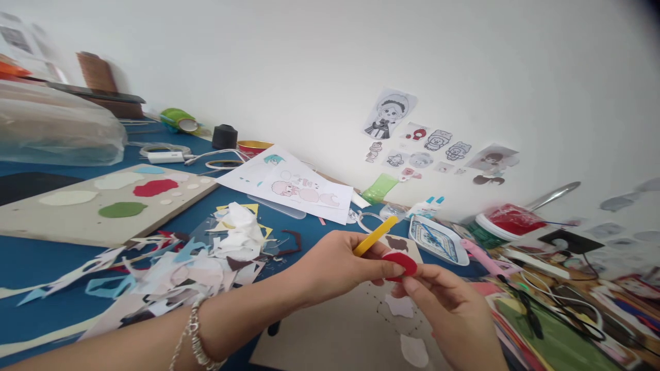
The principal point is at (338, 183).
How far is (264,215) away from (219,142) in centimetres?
39.2

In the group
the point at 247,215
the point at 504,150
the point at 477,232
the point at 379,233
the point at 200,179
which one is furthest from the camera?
the point at 477,232

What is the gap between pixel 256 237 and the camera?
260 millimetres

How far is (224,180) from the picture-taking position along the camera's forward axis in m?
0.35

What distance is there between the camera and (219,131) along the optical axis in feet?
1.66

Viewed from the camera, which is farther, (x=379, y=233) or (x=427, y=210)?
(x=427, y=210)

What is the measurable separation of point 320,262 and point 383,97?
529 millimetres

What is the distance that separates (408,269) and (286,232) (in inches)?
8.48

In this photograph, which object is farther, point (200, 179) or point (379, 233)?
point (200, 179)

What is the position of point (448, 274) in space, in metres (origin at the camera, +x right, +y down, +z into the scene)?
(0.115, 0.126, 0.172)

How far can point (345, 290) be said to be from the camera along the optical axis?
0.461 ft

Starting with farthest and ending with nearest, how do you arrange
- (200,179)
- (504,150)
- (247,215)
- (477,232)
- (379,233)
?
(477,232) > (504,150) > (200,179) > (247,215) > (379,233)

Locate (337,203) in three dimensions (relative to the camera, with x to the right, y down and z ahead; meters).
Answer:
(-0.006, 0.065, 0.426)

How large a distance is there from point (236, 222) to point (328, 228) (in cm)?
16.8

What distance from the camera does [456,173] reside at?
0.55m

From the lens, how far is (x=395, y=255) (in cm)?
17.3

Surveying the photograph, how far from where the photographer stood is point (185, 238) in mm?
230

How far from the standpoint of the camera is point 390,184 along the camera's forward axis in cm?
49.5

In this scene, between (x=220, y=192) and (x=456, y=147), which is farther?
(x=456, y=147)

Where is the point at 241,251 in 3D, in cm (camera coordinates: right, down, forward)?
(-13.4, 12.2, 22.4)

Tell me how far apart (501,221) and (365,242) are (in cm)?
58.2

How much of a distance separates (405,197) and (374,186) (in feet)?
0.69

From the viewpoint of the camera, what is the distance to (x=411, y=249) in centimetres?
35.1
